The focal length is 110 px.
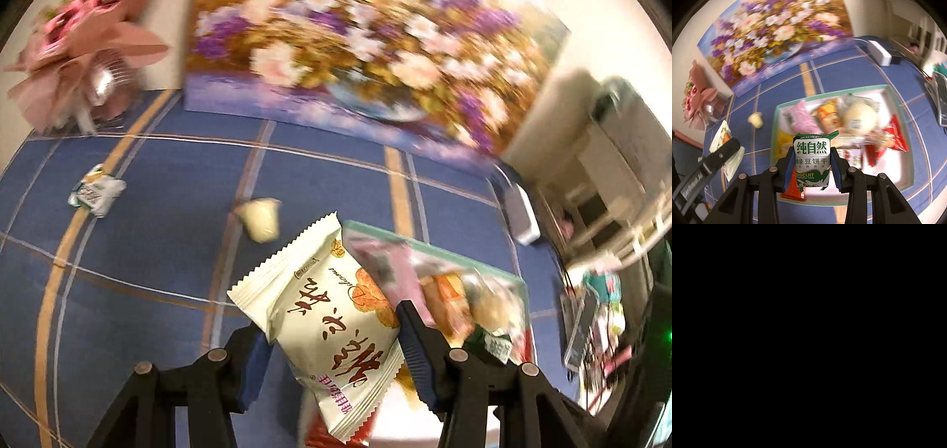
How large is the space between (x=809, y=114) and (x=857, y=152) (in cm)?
12.5

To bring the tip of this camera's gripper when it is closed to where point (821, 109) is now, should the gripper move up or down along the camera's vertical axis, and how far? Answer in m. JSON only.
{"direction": "up", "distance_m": 0.061}

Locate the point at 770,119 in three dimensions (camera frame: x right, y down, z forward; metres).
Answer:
(-0.123, -0.008, 0.298)

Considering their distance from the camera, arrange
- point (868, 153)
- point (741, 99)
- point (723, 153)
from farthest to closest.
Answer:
point (741, 99)
point (868, 153)
point (723, 153)

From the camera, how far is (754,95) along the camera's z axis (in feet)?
1.243

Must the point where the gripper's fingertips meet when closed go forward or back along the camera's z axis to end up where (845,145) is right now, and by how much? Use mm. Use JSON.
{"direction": "forward", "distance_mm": 54}

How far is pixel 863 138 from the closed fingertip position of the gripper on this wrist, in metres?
0.076

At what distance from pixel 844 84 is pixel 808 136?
0.210m

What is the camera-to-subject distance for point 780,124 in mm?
264

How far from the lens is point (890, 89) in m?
0.186

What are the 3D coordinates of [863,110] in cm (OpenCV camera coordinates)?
(7.6, -1.5, 13.9)

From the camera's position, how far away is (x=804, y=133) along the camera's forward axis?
0.203m

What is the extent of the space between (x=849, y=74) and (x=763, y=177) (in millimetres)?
310

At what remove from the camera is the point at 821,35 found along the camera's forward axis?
0.909 ft

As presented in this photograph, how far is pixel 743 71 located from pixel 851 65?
0.412 metres

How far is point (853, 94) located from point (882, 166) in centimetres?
16.9

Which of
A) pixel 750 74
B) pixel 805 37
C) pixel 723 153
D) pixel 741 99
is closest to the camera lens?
pixel 723 153

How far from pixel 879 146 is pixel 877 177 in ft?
0.323

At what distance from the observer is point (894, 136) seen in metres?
0.134

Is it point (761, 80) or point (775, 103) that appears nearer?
point (775, 103)

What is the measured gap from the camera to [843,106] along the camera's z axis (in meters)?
0.196

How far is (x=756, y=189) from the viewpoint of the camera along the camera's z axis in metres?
0.061

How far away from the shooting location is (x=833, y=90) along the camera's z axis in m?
0.267

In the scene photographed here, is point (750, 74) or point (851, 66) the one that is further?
point (750, 74)

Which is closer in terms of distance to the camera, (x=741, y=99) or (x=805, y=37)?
(x=805, y=37)

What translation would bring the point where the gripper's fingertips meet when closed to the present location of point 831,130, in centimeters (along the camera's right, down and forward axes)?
(3.5, -2.0, 5.3)

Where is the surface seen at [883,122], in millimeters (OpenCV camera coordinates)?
(158, 1, 193)
